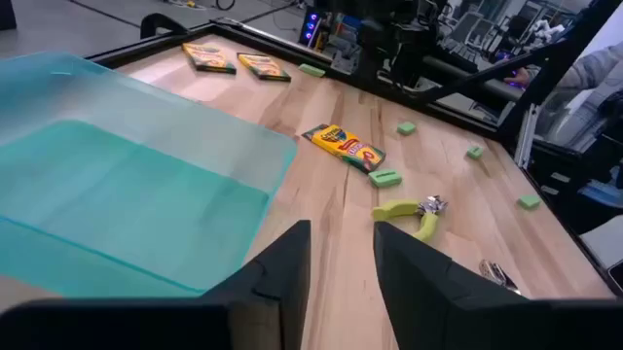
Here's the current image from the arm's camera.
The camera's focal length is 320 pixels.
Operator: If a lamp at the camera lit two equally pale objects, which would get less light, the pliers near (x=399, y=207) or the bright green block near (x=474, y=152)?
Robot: The bright green block.
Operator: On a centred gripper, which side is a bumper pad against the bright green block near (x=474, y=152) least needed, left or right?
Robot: Left.
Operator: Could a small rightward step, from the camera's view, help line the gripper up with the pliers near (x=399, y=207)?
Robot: Yes.
